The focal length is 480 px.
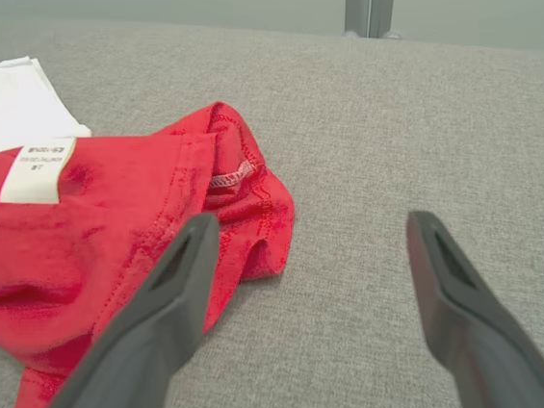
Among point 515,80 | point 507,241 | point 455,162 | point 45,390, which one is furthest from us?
point 515,80

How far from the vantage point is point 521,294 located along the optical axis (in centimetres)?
20.6

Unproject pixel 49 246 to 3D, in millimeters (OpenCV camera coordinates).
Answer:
(-88, 17, 193)

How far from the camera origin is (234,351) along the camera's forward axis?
19.7 cm

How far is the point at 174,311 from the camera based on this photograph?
0.08 m

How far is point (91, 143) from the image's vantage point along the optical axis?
21.4 centimetres

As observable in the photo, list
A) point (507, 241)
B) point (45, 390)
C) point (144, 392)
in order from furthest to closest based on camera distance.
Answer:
1. point (507, 241)
2. point (45, 390)
3. point (144, 392)

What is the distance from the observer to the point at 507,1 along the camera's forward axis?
654 mm

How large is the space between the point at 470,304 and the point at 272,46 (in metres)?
0.37

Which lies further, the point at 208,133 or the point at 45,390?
the point at 208,133

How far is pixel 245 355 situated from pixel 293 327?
0.075 ft

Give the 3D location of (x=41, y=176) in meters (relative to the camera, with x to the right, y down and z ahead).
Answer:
(-0.095, -0.011, 0.200)

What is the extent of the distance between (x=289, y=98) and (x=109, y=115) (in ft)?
0.41

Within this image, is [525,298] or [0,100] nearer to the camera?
[525,298]

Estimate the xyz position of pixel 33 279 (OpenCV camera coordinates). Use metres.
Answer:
(-0.093, 0.029, 0.190)

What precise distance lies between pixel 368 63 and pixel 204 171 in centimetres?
21.7

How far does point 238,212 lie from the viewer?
23.8cm

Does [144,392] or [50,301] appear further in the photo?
[50,301]

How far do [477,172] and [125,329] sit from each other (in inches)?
9.34

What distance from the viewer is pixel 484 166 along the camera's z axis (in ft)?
0.88

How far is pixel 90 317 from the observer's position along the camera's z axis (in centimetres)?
17.2

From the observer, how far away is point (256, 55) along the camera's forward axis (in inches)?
15.59

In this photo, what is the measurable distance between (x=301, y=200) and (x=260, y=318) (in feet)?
0.24
